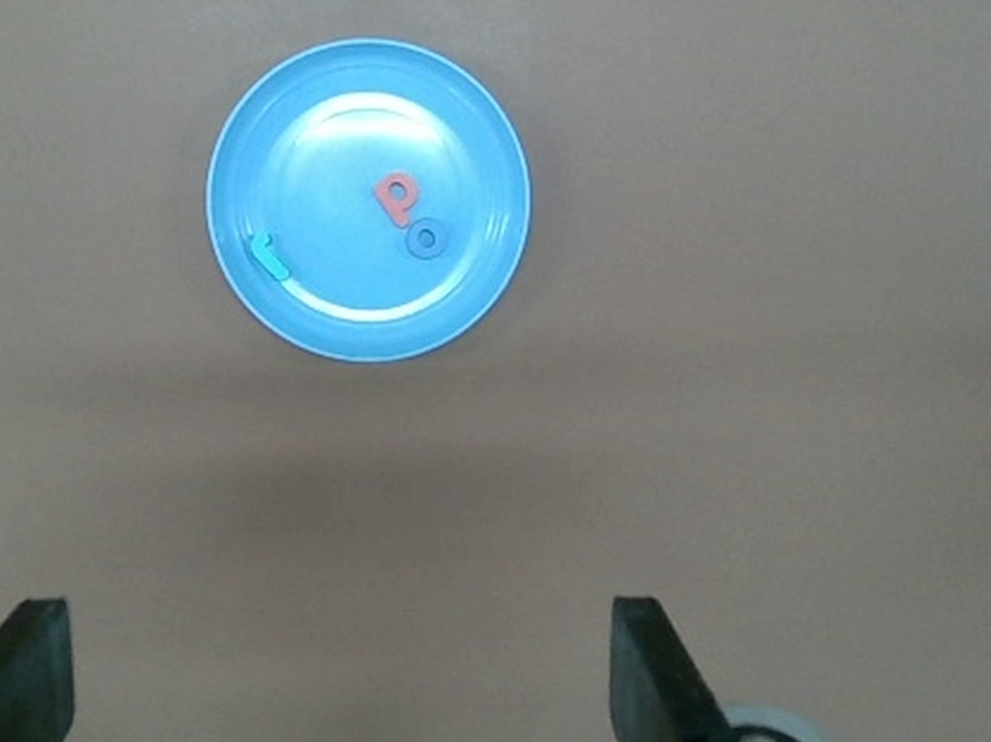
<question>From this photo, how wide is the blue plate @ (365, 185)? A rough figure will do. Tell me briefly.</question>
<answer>Just about 20 centimeters.</answer>
